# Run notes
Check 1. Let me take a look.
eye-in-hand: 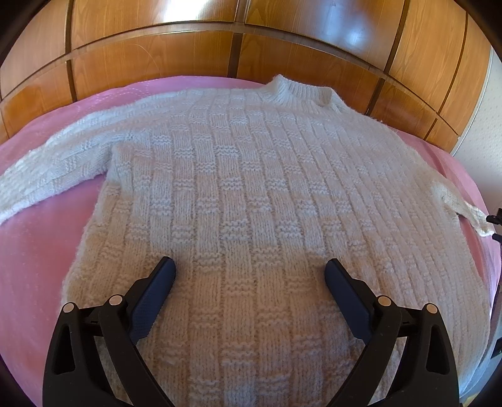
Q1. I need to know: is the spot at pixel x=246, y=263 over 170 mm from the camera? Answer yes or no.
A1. no

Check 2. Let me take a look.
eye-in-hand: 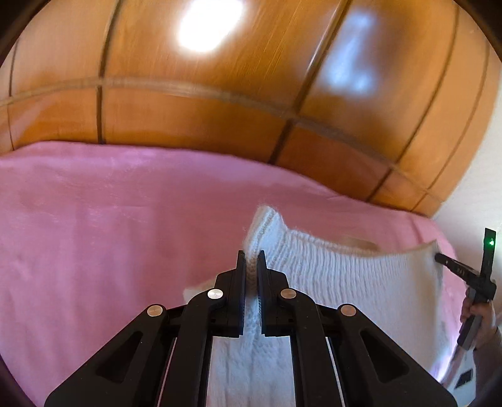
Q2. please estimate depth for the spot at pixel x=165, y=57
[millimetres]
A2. 220

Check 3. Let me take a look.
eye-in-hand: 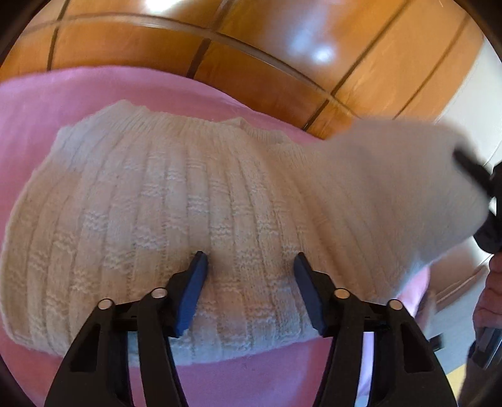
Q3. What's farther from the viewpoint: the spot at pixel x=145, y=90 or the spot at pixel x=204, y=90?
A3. spot at pixel x=204, y=90

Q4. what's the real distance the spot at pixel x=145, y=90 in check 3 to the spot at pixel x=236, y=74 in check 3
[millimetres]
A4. 225

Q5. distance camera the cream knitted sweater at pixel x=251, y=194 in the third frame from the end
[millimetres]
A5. 129

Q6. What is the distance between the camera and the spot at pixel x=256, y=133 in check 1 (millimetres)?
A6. 166

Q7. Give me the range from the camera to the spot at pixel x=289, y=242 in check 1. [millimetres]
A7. 115

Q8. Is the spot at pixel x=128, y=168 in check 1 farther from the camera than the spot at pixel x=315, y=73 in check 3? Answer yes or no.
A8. no

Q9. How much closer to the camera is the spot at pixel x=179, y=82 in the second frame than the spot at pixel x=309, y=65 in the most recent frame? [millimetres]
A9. 126

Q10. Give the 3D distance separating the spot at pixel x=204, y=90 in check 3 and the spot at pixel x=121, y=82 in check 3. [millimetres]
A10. 182

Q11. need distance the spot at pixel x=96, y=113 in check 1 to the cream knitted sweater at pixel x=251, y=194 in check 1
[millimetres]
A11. 218

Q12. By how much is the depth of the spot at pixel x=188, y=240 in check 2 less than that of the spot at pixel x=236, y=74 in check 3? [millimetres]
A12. 163

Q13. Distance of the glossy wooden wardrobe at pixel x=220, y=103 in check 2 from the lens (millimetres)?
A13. 305

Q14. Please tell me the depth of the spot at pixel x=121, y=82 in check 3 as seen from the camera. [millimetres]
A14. 230

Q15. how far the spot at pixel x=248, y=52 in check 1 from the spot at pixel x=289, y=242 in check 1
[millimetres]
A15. 368

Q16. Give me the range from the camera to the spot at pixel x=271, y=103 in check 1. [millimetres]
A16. 207

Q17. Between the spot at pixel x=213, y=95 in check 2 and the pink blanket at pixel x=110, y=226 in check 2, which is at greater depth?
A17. spot at pixel x=213, y=95 in check 2

